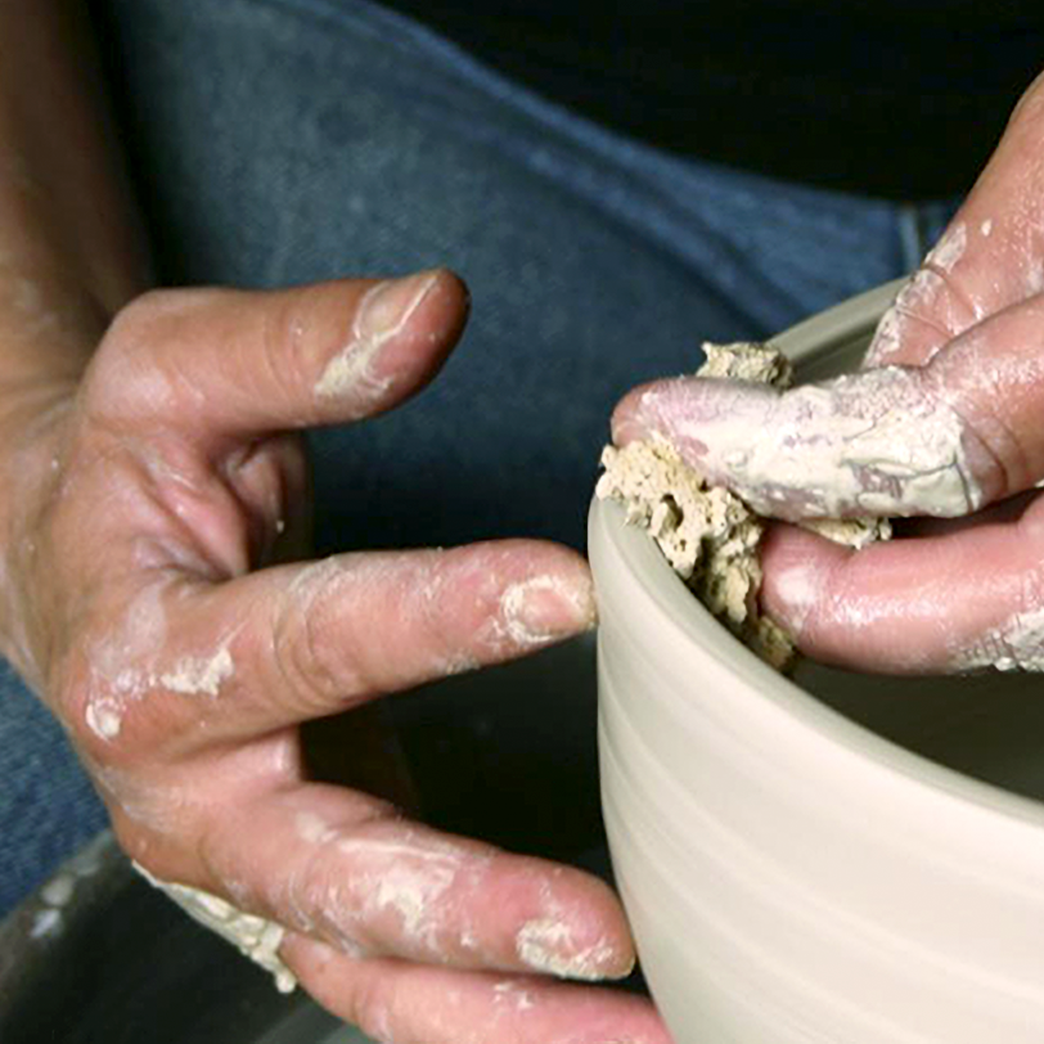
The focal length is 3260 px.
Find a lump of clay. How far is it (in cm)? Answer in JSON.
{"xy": [715, 514], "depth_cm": 48.8}
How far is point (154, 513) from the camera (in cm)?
58.1
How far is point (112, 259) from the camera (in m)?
0.70
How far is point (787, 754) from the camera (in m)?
0.45
